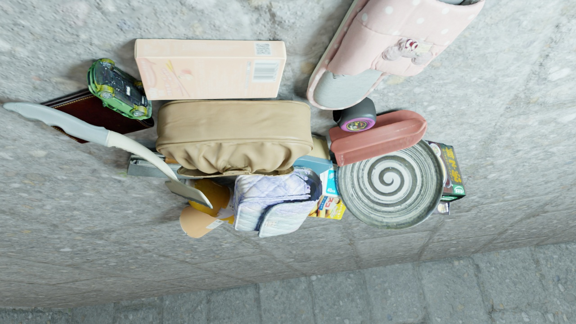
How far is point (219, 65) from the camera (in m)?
0.456
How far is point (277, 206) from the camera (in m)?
0.669
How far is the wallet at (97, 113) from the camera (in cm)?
54.2
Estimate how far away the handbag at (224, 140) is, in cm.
56.2
